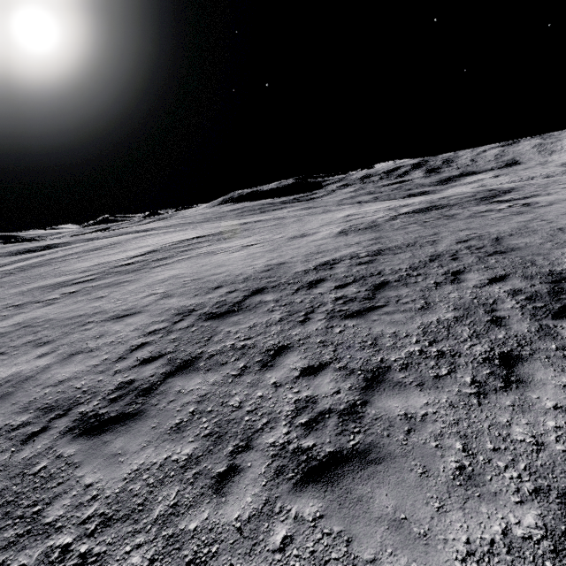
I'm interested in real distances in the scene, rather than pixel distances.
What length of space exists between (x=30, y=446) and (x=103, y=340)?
151 inches

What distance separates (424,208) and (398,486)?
23.2 m

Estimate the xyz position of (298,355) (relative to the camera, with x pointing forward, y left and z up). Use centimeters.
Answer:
(597, -33, -152)

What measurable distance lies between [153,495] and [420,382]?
4219mm

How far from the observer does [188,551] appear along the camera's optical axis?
304cm

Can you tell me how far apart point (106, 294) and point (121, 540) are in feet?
41.0

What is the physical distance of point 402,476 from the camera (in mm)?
3338

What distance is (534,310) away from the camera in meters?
5.90

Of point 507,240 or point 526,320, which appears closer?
point 526,320

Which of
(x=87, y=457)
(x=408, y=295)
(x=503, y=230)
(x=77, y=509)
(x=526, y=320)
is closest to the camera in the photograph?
(x=77, y=509)

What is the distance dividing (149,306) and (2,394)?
4650 millimetres

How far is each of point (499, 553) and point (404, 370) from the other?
2.59 m

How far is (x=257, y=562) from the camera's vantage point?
2.84 metres

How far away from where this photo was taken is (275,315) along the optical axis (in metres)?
7.95

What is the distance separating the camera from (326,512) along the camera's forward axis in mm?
3135

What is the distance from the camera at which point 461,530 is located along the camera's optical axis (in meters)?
2.77

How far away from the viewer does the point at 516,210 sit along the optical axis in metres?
14.9

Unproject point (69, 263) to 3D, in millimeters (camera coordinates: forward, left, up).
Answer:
(29484, 22251, 2073)

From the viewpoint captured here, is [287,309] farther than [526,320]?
Yes

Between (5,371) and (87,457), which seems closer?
(87,457)

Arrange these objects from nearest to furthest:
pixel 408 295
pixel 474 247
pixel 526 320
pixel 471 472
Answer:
1. pixel 471 472
2. pixel 526 320
3. pixel 408 295
4. pixel 474 247

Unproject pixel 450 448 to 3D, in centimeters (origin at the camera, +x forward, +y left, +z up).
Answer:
(354, -209, -207)

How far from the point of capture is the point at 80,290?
51.9 ft
